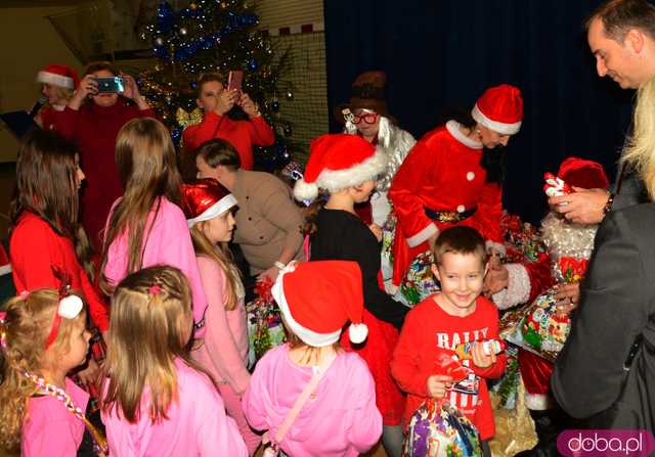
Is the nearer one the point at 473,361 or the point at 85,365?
the point at 473,361

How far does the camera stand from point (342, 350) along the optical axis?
2270 millimetres

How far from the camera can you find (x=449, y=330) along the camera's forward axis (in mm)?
2590

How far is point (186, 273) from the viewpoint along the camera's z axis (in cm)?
257

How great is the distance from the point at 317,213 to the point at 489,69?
2.45 metres

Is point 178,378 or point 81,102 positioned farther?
point 81,102

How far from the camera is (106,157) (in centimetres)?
417

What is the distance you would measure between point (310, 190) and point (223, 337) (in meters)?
0.82

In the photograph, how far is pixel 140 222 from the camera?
2.58 meters

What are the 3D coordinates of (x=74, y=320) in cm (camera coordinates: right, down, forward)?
(-94, 34, 229)

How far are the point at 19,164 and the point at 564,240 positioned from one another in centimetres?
257

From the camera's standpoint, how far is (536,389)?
3.19 m

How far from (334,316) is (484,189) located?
78.0 inches

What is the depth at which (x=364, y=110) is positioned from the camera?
4.39 meters

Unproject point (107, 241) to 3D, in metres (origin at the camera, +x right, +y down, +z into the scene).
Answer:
(-0.95, 0.06, 2.68)

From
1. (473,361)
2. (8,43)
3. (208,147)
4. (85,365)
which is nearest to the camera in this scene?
(473,361)

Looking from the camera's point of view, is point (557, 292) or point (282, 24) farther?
point (282, 24)

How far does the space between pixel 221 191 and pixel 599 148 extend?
2.63 meters

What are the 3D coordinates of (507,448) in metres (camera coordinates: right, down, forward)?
(0.96, 1.18, 3.29)

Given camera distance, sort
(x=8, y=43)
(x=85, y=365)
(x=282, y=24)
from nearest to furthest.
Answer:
(x=85, y=365) < (x=282, y=24) < (x=8, y=43)

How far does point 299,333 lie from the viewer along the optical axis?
218 centimetres

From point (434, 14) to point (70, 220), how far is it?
11.5 feet

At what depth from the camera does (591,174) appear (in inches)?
110
